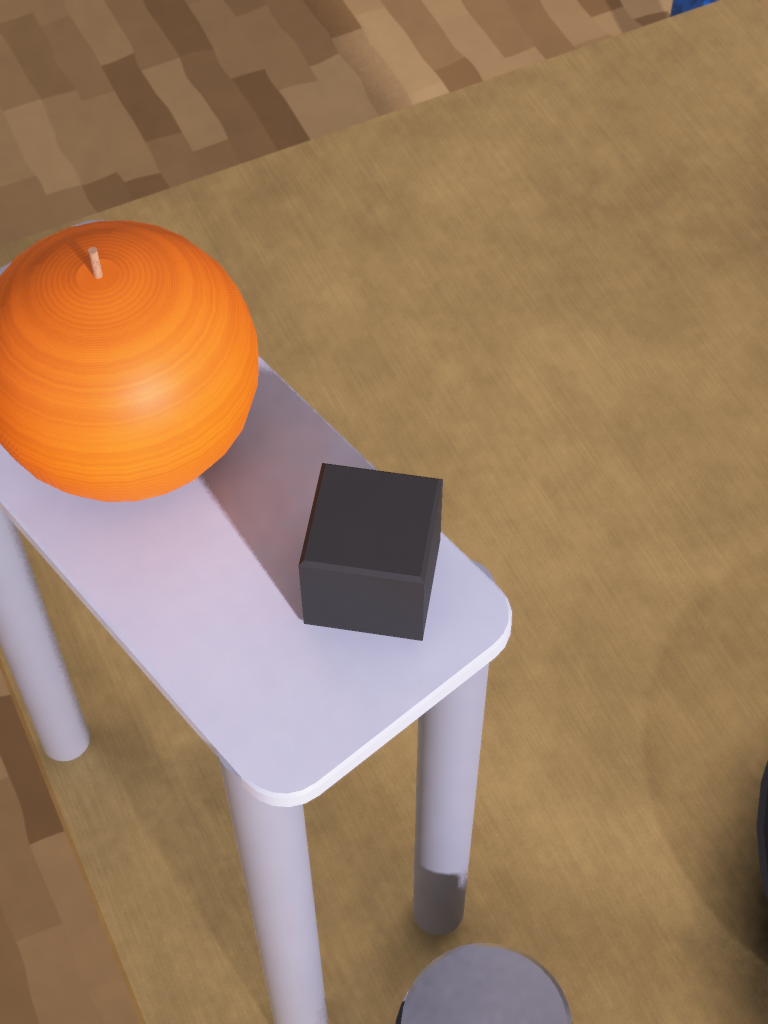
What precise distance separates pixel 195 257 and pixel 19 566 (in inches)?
7.89

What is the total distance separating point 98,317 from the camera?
455 millimetres

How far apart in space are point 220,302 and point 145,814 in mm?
347

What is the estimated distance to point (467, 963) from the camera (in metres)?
0.612

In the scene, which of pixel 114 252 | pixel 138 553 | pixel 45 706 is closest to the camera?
pixel 114 252

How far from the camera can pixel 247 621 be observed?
1.603 feet

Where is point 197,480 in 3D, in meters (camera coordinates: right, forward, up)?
(-0.058, 0.516, 0.010)

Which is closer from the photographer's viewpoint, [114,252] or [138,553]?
[114,252]

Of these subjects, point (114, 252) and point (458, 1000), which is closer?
point (114, 252)

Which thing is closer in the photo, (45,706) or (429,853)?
(429,853)

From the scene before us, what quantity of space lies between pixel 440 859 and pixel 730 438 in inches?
12.58

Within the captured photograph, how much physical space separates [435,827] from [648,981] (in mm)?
152

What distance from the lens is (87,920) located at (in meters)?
1.538

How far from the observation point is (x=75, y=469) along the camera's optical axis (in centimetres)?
46.9

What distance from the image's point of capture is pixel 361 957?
715 mm

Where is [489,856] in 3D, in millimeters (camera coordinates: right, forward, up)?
(47, 740, -153)

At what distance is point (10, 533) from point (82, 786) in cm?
18.5

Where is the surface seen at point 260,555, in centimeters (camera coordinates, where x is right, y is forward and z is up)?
(-3.7, 50.1, -1.3)

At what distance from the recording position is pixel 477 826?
74.8 centimetres

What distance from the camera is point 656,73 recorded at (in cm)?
101.4

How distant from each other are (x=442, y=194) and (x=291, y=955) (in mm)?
507

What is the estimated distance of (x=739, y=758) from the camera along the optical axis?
765mm

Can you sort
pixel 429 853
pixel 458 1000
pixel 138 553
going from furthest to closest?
1. pixel 429 853
2. pixel 458 1000
3. pixel 138 553
